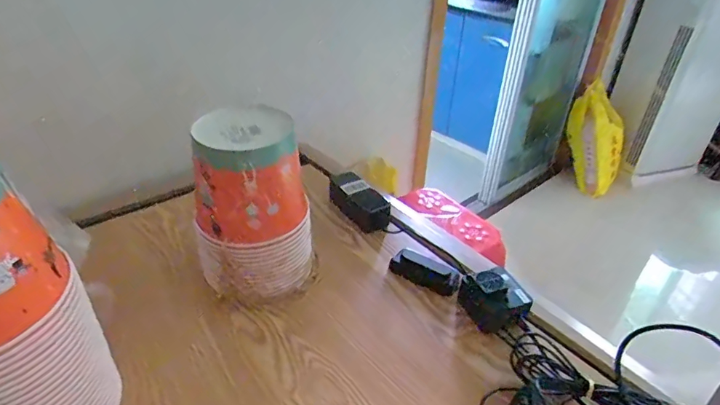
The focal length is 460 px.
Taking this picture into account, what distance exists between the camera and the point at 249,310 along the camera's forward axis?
0.655 metres

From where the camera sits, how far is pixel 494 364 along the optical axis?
60.5 cm

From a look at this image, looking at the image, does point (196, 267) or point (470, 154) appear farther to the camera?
point (470, 154)

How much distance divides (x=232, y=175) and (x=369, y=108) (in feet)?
3.382

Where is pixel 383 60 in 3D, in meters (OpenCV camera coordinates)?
(0.071, -0.423, 1.391)

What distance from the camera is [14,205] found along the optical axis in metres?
0.382

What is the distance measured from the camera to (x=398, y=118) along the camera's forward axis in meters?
1.511

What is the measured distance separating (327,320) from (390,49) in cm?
95.3

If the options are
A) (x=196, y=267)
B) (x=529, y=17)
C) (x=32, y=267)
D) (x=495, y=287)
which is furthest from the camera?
(x=529, y=17)

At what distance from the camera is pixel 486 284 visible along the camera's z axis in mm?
650

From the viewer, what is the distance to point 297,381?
1.861 feet

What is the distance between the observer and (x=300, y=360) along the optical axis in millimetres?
592

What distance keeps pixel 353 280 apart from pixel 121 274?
0.347m

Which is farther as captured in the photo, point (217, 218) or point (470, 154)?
point (470, 154)

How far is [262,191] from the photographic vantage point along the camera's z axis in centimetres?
58.7

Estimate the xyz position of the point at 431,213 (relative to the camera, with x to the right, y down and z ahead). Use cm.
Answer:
(18.4, 2.9, 119.2)

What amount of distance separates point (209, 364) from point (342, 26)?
1.121 meters

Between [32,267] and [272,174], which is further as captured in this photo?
[272,174]

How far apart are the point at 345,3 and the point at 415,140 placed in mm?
478

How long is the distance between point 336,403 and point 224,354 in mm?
158

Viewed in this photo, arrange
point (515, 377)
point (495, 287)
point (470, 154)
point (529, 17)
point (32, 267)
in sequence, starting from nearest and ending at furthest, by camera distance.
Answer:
1. point (32, 267)
2. point (515, 377)
3. point (495, 287)
4. point (529, 17)
5. point (470, 154)

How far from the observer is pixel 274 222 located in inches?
24.29

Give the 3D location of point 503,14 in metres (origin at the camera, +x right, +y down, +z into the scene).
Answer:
(0.732, -0.959, 2.371)
